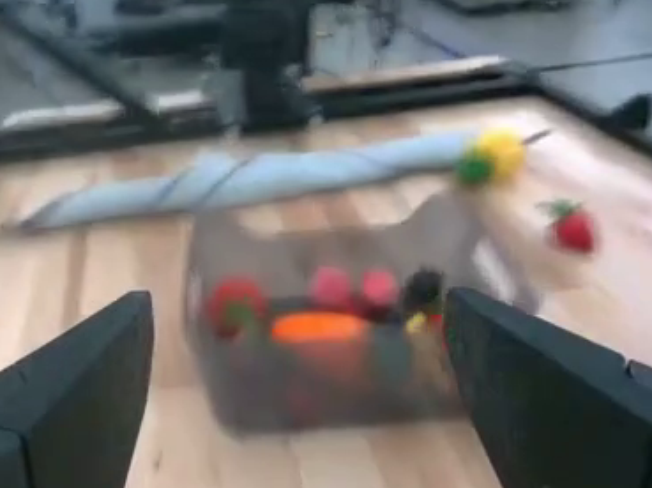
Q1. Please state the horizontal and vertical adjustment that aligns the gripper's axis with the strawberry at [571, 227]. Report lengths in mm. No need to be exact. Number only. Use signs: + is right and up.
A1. [255, -119]

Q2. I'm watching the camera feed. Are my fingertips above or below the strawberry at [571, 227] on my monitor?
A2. below

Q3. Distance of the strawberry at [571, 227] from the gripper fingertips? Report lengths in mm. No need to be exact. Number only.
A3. 439

